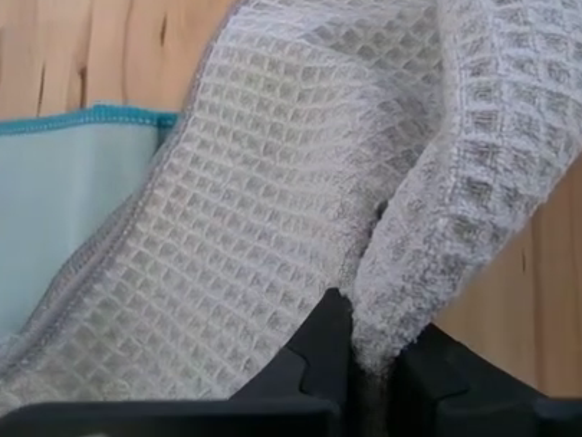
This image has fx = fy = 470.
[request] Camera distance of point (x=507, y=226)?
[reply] Roughly 7.8 cm from the viewpoint.
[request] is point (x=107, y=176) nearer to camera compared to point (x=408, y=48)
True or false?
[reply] false
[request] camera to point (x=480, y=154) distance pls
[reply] It's roughly 7.9 cm from the lens.
